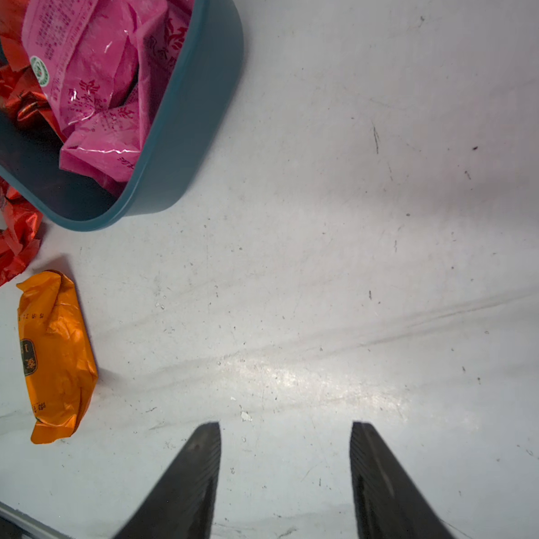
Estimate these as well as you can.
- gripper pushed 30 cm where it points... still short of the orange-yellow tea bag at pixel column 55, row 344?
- No
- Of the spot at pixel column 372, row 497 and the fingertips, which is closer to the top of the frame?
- The fingertips
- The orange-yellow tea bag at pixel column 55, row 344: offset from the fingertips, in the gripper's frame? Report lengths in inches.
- Left 7.8 in, down 3.3 in, forward 5.5 in
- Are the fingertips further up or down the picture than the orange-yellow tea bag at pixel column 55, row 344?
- Down
